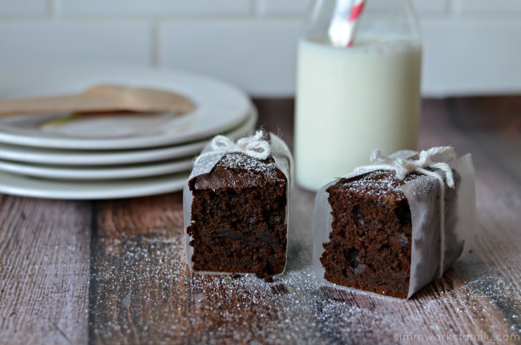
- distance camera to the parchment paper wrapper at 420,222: 461 millimetres
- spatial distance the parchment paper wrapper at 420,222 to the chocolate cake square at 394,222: 11 millimetres
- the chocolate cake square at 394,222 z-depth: 463 millimetres
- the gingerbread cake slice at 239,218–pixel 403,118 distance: 134 millimetres
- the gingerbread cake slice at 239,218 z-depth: 488 millimetres
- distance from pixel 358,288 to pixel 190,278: 76 millimetres
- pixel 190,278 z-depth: 488 millimetres
